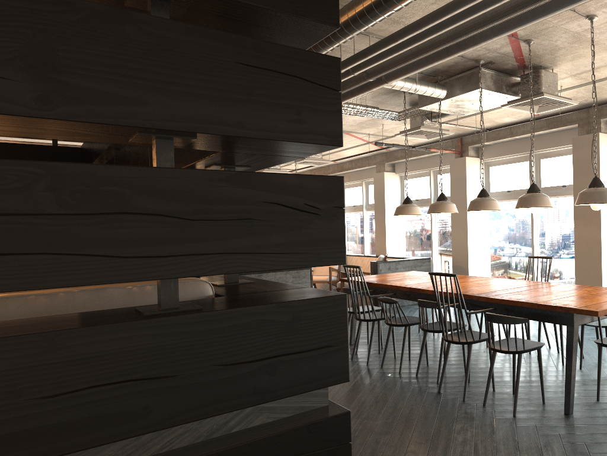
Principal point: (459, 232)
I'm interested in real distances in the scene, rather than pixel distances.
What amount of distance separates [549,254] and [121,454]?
24.6ft

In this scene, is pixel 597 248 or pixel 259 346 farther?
pixel 597 248

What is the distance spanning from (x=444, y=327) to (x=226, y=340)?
333 cm

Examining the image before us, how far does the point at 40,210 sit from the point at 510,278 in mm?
8202

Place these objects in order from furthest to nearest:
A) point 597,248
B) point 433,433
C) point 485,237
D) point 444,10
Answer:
point 485,237 → point 597,248 → point 433,433 → point 444,10

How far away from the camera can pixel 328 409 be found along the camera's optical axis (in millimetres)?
1633

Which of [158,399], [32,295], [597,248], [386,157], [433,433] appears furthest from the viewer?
[386,157]

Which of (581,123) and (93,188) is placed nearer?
(93,188)

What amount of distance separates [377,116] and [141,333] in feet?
18.4

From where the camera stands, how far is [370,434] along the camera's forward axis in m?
3.37

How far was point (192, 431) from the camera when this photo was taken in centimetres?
136

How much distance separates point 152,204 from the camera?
1.26 metres

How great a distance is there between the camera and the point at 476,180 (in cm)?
922

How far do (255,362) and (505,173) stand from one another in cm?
793

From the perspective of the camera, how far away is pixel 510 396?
405 cm

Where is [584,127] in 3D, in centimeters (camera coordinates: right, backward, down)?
(184, -727, -155)

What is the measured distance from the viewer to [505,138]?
8.45 metres

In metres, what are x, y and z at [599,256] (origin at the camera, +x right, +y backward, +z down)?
(1.99, -7.02, 0.34)

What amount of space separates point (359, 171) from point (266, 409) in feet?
37.6

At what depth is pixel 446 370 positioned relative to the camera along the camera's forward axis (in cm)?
484

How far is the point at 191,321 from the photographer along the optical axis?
4.32 feet

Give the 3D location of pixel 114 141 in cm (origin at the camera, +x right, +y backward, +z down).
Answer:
(-99, -142, -26)

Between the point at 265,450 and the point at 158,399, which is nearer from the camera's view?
the point at 158,399
